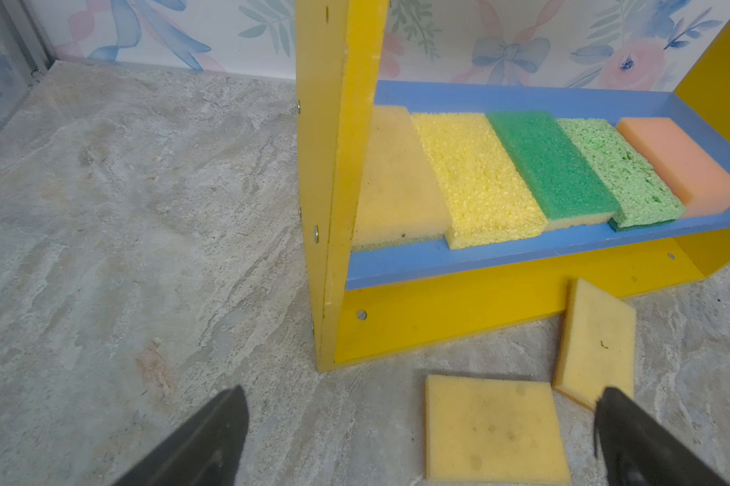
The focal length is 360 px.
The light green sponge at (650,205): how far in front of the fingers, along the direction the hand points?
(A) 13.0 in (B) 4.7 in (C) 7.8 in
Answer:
C
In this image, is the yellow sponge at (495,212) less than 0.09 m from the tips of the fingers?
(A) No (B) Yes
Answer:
A
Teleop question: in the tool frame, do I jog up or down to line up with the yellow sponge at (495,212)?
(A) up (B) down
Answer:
B
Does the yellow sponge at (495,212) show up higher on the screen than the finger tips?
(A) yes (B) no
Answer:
A
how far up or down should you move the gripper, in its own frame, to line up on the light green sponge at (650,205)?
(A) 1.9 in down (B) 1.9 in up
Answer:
A
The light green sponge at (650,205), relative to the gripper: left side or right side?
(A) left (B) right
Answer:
B
